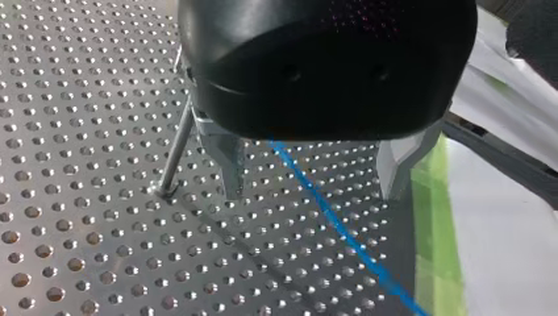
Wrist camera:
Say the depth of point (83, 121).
around 12 in
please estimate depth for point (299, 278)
around 12 in
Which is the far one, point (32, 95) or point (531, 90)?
point (531, 90)
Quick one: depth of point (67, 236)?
around 10 in
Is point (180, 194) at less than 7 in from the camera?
no
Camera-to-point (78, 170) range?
around 11 in
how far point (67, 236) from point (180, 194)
around 3 in
